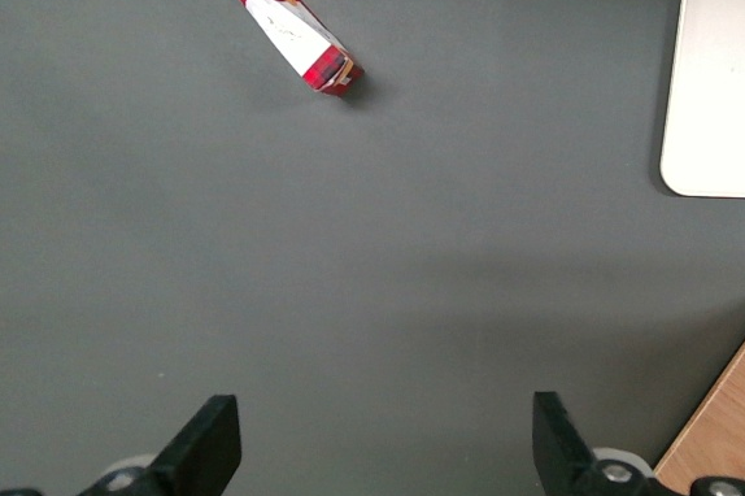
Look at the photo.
Distance of the red cookie box located at column 261, row 4 from the gripper fingertips? I need it in millimeters. Just the number.
376

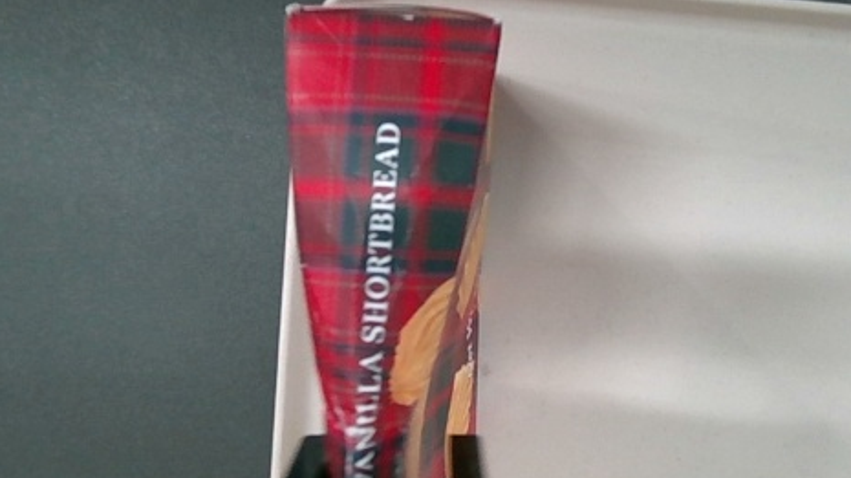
Distance of the red cookie box located at column 394, row 286 from the gripper fingertips? I need it in millimeters. Just the number.
54

